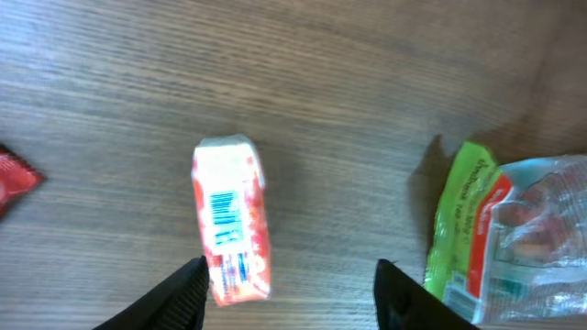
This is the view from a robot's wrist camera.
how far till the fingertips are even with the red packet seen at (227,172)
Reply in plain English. The along-axis distance from the fingertips to the red packet seen at (227,172) works out to 39 mm.
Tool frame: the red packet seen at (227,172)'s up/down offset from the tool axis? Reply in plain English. In the wrist view, the vertical jog that puts the tool tip in line with the red packet seen at (227,172) is 16 mm up.
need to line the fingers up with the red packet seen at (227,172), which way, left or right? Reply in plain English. The lateral correction needed for the red packet seen at (227,172) is to the left.
